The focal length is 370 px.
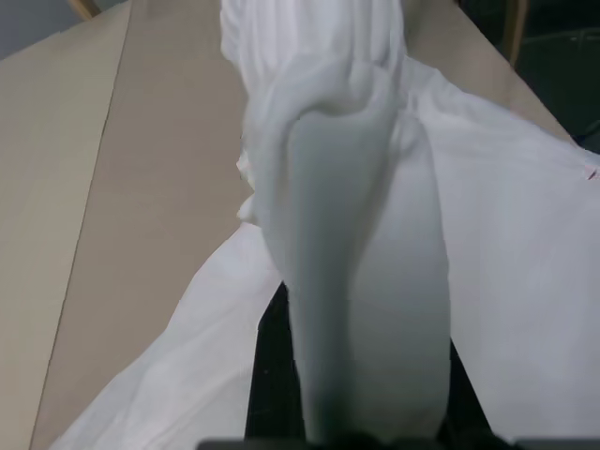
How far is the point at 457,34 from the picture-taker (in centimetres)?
29.4

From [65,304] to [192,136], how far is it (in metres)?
0.173

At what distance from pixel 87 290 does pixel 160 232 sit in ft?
0.229

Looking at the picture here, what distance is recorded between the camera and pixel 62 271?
0.297 metres

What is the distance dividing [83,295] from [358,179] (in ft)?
0.865

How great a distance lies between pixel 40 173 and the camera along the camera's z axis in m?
0.392

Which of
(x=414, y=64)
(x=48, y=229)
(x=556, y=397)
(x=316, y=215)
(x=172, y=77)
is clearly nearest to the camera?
(x=316, y=215)

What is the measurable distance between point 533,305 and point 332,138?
0.150 metres

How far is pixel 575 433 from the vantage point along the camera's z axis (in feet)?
0.484

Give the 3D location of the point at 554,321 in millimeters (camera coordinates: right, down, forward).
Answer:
(121, 45, 170)

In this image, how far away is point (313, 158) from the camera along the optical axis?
0.289 feet

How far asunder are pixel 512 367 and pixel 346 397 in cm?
13.5

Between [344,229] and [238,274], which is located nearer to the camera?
[344,229]

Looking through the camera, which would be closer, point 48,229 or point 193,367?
point 193,367

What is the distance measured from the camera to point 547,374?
0.526 ft

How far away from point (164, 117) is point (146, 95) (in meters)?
0.062

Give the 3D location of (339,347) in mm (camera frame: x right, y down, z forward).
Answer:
(9, 25, 75)

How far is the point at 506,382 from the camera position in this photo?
16.4 cm

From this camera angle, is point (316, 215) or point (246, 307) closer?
point (316, 215)

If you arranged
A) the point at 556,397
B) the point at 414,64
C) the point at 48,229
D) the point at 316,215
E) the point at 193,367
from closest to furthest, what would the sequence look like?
the point at 316,215, the point at 556,397, the point at 193,367, the point at 414,64, the point at 48,229

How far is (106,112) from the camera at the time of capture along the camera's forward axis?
1.361 feet

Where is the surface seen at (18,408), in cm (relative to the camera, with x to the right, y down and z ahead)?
(-18.5, 12.1, 24.1)

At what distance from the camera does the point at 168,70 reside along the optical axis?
1.384 ft
